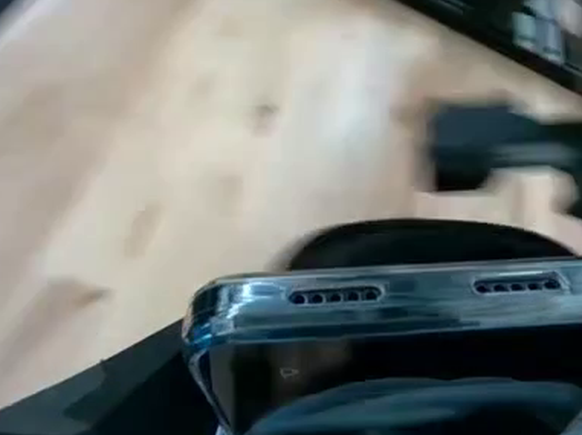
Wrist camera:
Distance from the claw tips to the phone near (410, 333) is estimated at 42 millimetres.
